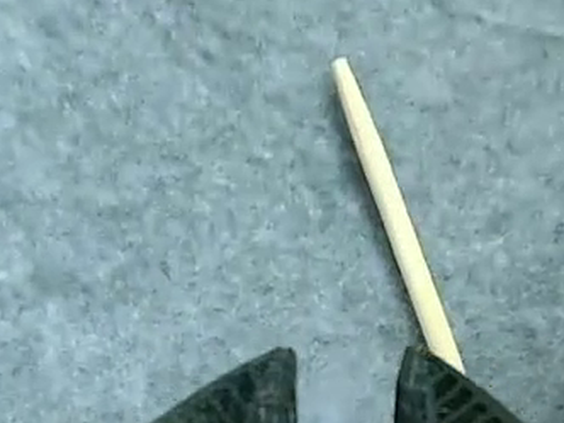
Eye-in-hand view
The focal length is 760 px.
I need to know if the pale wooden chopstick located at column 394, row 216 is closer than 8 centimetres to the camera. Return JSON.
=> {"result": false}
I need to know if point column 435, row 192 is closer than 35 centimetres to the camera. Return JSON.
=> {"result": true}
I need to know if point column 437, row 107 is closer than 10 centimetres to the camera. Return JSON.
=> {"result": false}
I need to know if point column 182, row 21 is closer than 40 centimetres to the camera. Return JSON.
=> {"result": true}
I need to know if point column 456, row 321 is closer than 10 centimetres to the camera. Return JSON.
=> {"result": false}
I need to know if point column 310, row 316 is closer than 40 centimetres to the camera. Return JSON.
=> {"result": true}
